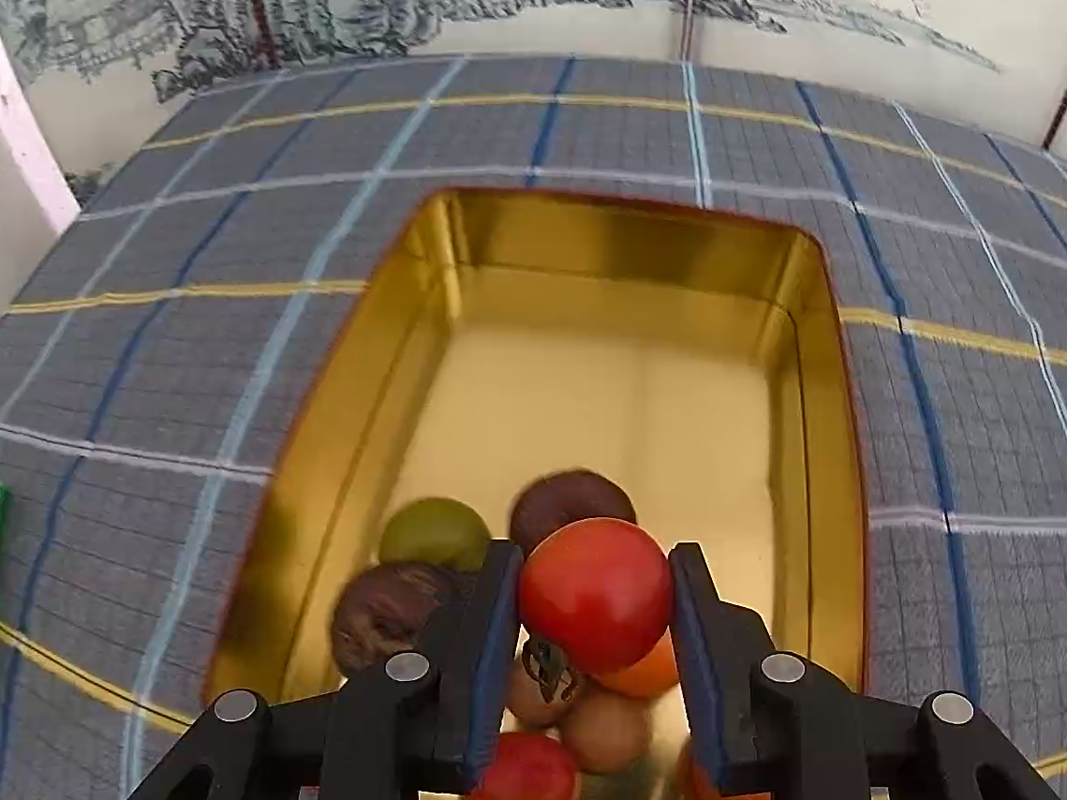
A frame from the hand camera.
> If a portrait-mode effect kept the foreground crisp and blurred the background, which of the round red tomato-like fruit at pixel (597, 583) or the orange fruit at pixel (654, 675) would end up sharper?
the round red tomato-like fruit
> If a background remover erased everything farther away than the nearer of the orange fruit at pixel (654, 675) and the round red tomato-like fruit at pixel (597, 583), would the orange fruit at pixel (654, 675) survive?
no
